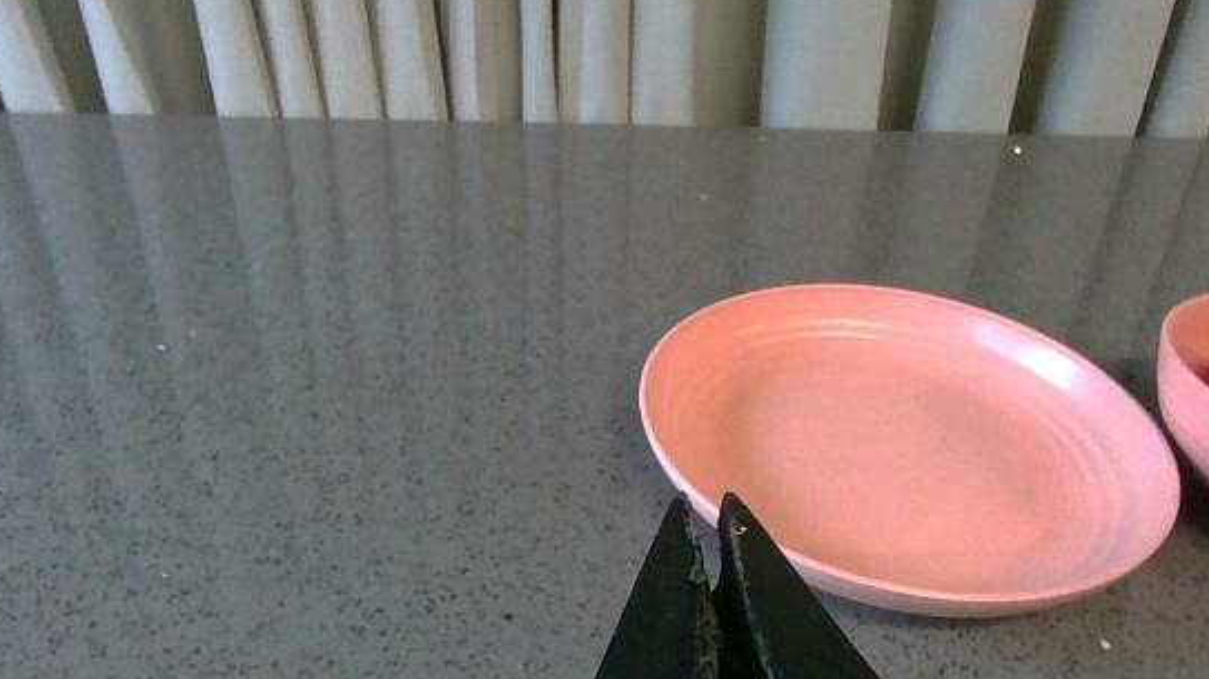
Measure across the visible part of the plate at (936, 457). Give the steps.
True size ≈ 18.7 cm
Edges: (640, 392), (1177, 511)
Size in the image = sqrt((1177 - 640)^2 + (511 - 392)^2) = 550 px
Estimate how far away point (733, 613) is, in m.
0.079
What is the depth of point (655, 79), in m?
0.717
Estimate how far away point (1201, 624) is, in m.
0.284
